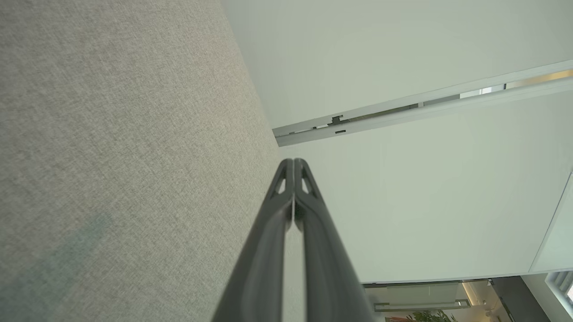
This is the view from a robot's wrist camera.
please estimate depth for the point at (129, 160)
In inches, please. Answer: 6 inches
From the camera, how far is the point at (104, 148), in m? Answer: 0.14 metres
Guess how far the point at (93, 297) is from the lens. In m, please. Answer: 0.12 metres
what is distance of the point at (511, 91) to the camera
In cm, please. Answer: 58 centimetres
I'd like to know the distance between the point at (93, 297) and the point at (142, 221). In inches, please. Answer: 2 inches
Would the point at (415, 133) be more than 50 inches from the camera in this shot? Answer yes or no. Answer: no
